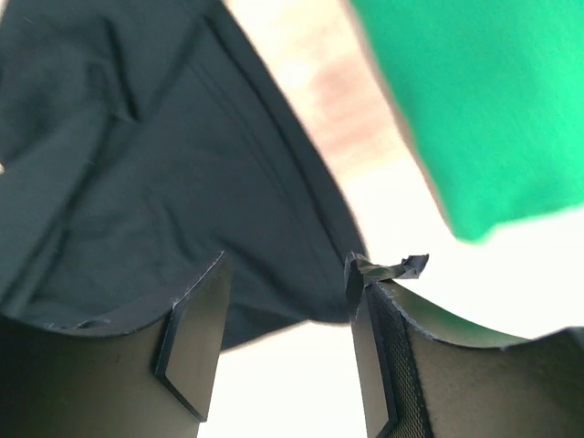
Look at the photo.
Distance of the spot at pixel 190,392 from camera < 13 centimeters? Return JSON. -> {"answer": true}
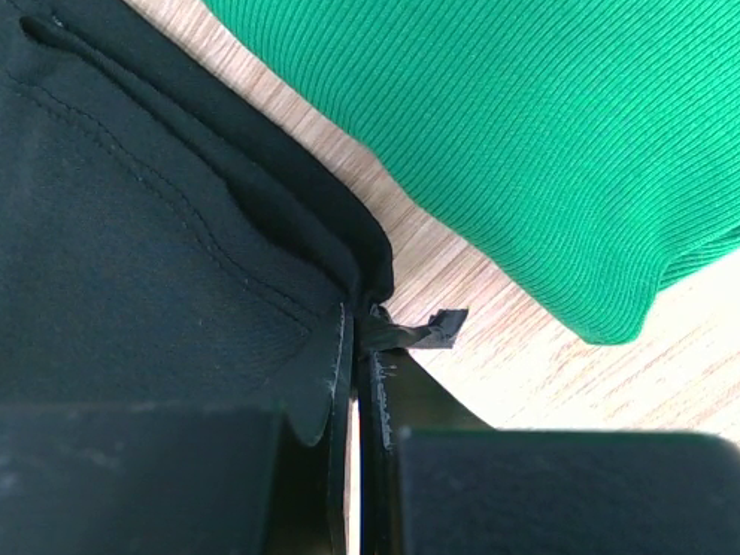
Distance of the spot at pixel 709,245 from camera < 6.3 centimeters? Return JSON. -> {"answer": false}
